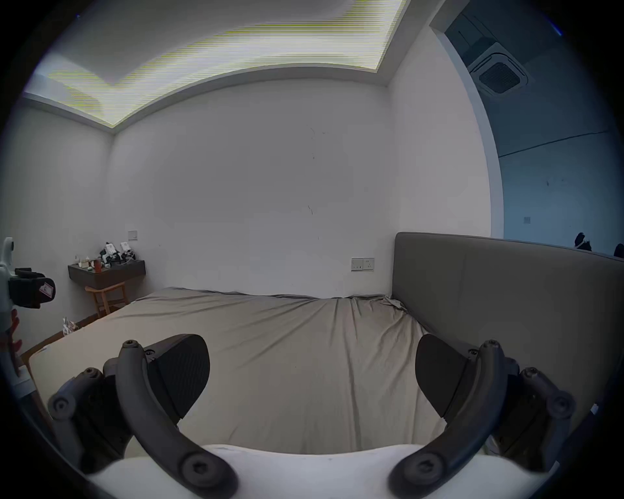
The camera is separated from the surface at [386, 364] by 60 cm.
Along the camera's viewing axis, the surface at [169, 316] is 86 cm out.
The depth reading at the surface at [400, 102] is 105 cm.
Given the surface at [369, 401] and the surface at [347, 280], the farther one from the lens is the surface at [347, 280].
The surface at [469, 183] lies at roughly 60 cm from the camera.
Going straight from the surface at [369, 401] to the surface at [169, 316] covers 113 cm.
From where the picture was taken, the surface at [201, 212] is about 129 cm away.
